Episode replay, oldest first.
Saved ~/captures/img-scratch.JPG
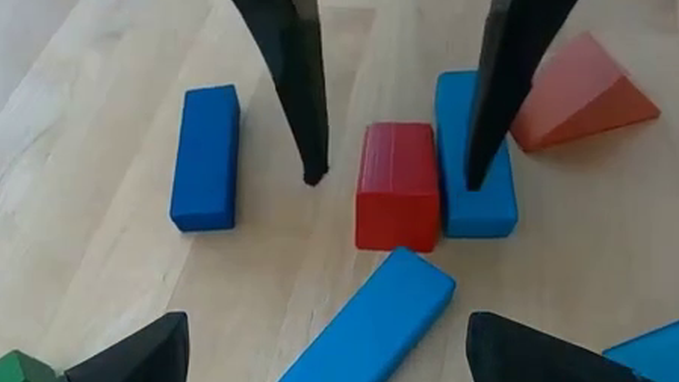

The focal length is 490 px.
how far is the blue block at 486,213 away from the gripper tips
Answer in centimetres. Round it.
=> 10
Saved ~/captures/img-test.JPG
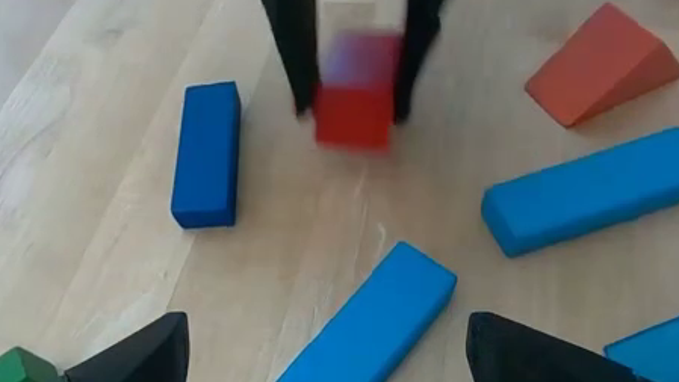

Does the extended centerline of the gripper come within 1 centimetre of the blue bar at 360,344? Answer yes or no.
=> no
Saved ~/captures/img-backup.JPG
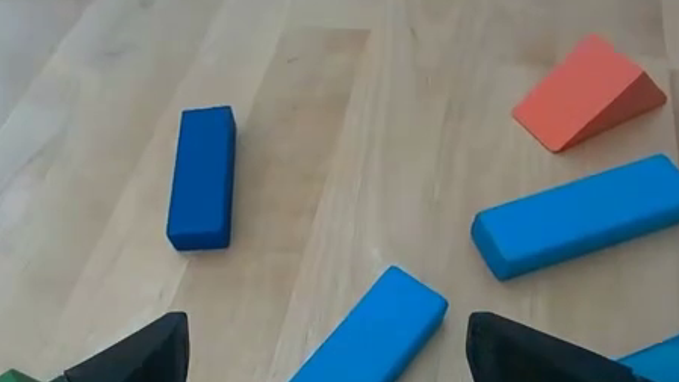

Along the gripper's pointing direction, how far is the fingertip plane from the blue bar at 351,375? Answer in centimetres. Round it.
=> 4
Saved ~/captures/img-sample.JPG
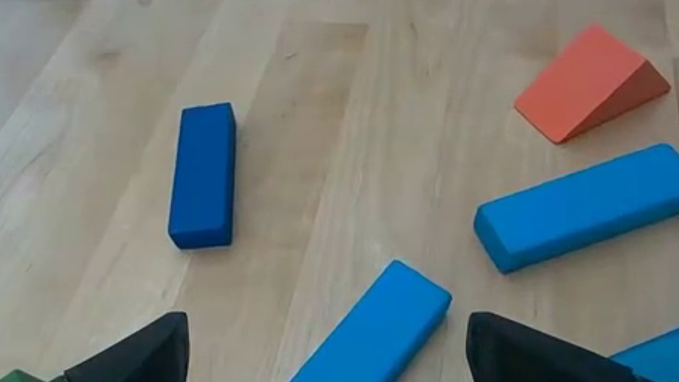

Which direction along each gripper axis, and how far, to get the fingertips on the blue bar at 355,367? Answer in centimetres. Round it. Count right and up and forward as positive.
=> 2, -3, 4
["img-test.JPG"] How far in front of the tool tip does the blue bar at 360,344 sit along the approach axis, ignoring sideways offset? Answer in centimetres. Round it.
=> 4
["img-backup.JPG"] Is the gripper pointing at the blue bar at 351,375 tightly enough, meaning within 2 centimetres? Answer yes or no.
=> no
